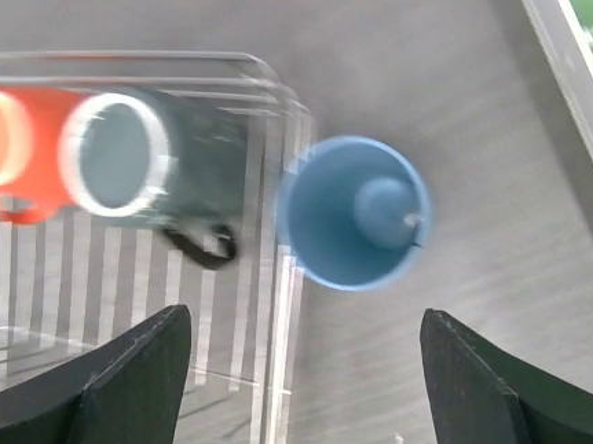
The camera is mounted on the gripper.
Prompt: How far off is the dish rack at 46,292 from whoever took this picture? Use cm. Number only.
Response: 48.9

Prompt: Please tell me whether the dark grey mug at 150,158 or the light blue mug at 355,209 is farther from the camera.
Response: light blue mug

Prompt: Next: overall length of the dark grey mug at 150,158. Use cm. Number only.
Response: 12.1

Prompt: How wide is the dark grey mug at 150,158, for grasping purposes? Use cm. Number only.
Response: 8.3

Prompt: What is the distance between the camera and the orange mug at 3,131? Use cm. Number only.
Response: 32.6

